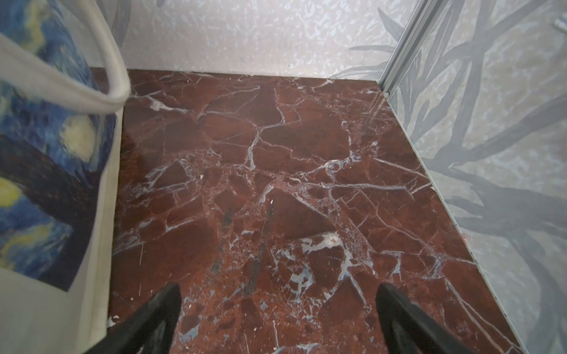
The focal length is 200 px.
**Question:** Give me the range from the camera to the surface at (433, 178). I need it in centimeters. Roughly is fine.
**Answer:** approx. 37 centimeters

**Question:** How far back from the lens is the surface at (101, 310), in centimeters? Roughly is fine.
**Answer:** approx. 18 centimeters

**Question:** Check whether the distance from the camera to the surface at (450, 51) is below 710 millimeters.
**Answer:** yes

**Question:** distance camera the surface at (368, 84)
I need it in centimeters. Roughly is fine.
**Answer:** approx. 43 centimeters

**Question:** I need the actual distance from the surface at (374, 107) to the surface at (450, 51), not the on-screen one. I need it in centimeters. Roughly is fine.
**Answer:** approx. 14 centimeters

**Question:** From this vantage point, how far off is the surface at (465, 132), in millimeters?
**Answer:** approx. 314 millimeters

